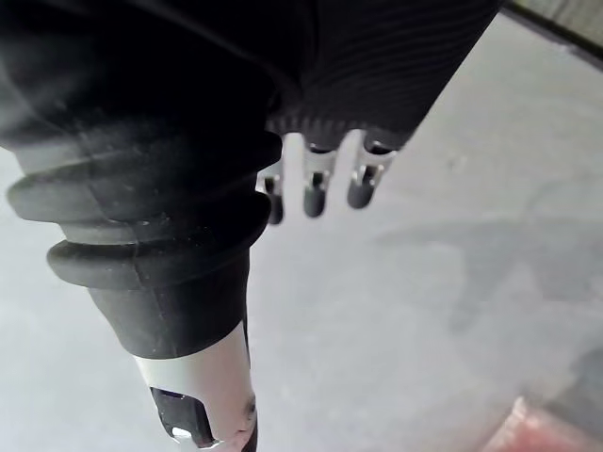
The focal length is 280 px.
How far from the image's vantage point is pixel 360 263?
315mm

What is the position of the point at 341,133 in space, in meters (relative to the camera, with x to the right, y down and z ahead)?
(0.015, -0.033, 0.093)

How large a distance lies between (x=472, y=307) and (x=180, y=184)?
333 millimetres

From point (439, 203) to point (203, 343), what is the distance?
353 mm

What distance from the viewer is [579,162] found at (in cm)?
39.7

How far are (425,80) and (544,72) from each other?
622mm

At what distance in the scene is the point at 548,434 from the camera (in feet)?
0.813

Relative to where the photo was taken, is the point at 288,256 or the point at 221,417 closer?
the point at 221,417

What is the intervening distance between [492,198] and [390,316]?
0.213 meters

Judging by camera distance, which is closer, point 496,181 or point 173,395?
point 173,395

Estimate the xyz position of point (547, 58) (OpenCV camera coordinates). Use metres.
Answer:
(0.456, -0.319, 0.504)

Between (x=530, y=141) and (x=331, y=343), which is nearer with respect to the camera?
(x=331, y=343)

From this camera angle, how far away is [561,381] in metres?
0.269

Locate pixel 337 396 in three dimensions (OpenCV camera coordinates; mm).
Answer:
(39, 144, 256)

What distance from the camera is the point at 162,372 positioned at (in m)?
0.074

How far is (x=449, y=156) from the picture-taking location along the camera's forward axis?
38.9 centimetres

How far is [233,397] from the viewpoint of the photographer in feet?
0.290

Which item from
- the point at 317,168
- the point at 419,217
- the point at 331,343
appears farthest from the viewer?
the point at 419,217

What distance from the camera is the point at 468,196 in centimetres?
36.1

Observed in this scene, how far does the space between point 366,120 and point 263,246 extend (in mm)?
245

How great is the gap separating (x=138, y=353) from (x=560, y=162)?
1.761 feet

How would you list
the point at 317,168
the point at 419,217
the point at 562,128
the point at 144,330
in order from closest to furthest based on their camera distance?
the point at 144,330 → the point at 317,168 → the point at 419,217 → the point at 562,128

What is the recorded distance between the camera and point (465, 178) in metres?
0.374
